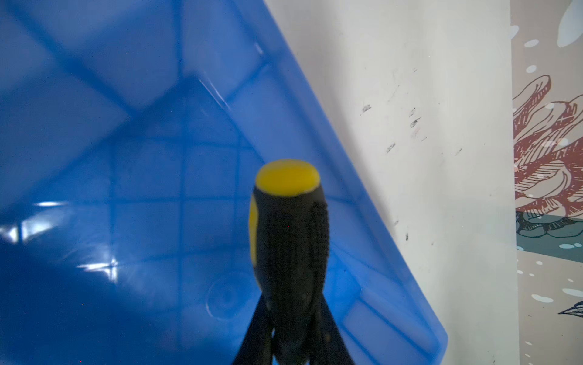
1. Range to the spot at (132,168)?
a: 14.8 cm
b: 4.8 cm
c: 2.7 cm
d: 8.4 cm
d
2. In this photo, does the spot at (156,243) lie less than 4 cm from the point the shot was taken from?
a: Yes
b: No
b
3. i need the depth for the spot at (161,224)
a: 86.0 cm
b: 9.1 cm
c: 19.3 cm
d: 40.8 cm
b
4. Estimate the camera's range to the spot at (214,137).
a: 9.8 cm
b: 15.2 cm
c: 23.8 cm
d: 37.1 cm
a
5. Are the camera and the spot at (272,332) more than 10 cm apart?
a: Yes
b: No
b
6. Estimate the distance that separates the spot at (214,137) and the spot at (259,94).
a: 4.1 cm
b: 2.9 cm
a
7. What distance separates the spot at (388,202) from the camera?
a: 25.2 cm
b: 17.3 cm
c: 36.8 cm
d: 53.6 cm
b
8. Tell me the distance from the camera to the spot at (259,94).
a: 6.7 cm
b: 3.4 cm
a
